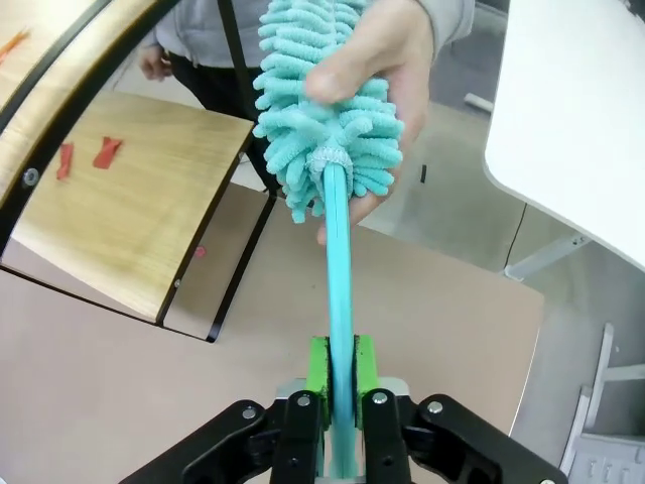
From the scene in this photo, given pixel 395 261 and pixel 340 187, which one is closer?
pixel 340 187

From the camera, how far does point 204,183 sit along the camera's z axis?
0.996ft

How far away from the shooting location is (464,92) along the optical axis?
1610 mm

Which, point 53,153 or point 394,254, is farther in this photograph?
point 394,254

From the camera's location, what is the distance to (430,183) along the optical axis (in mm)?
1452

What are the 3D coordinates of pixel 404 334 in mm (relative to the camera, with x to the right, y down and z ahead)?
(101, 102, 423)

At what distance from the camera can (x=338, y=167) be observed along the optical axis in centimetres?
15.7

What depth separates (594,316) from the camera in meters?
1.258

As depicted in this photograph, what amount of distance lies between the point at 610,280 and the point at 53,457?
1976 mm

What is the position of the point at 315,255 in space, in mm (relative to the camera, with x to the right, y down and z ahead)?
(-6, 8, 452)

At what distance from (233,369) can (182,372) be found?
0.065 metres

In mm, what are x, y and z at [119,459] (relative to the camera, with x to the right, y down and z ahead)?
(-265, 276, 370)

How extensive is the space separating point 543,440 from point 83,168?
1624mm

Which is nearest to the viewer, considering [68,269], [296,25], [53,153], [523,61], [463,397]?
[53,153]

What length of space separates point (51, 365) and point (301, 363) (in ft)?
1.201

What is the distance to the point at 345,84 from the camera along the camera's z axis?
0.151 metres

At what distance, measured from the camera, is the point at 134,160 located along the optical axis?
31.6cm

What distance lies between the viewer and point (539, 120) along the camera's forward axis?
1.789ft

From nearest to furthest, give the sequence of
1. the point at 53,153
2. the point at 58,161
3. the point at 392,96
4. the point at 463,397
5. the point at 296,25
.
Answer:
1. the point at 53,153
2. the point at 296,25
3. the point at 392,96
4. the point at 58,161
5. the point at 463,397

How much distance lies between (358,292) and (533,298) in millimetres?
246

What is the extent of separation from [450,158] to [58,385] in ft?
5.120

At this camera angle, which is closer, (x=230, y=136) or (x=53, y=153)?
(x=53, y=153)

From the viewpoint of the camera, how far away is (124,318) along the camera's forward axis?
42.7 centimetres
